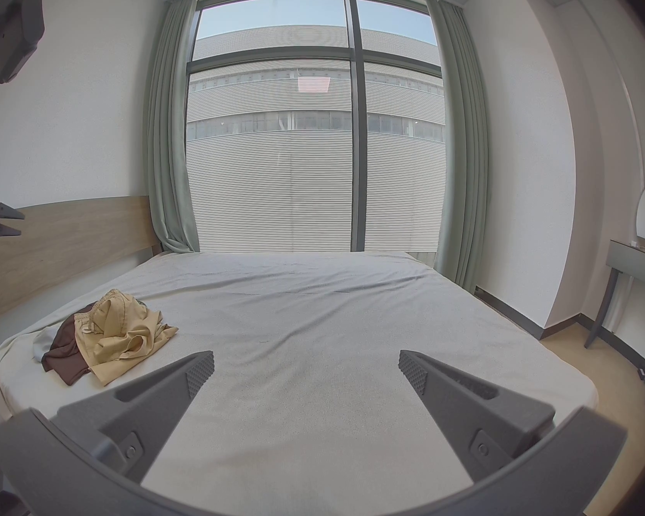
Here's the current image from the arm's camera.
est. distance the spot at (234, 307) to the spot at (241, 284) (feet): 0.7
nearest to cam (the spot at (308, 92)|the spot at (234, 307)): spot at (234, 307)
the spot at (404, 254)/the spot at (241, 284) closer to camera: spot at (241, 284)
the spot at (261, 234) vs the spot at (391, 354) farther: spot at (261, 234)
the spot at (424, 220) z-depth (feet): 5.0
